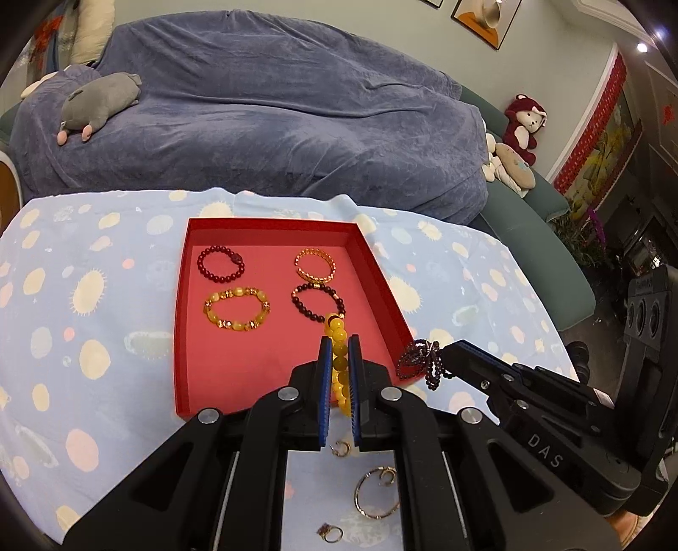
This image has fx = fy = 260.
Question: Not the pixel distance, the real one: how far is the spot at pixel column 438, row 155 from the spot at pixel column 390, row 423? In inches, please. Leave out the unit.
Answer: 49.9

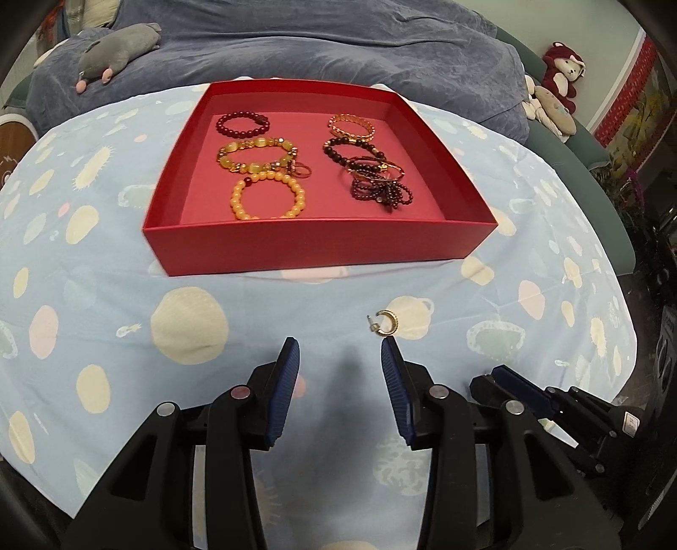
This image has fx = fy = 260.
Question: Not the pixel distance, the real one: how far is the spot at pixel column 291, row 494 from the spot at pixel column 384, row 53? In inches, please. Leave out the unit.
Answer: 51.9

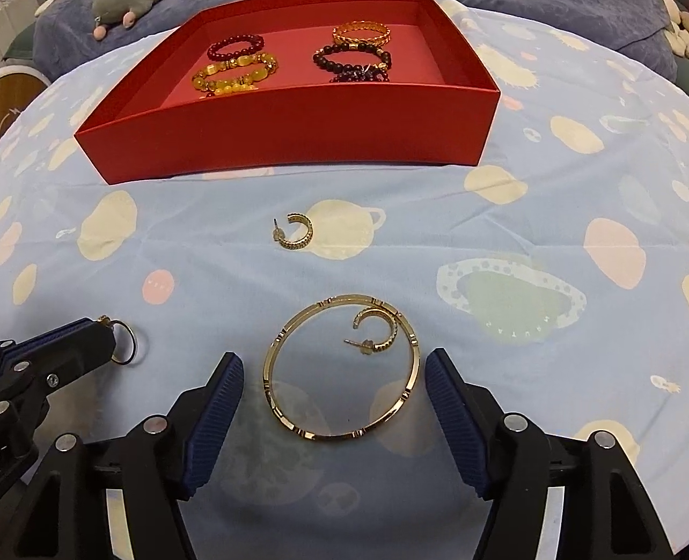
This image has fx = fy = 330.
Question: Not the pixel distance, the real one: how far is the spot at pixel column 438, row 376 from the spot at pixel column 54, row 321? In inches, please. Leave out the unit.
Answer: 8.1

